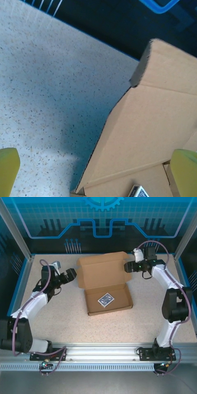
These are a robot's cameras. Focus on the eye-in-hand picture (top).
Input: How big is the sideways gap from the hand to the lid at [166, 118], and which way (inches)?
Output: right 4.6 inches
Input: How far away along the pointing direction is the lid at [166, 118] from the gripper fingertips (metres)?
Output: 0.149 metres
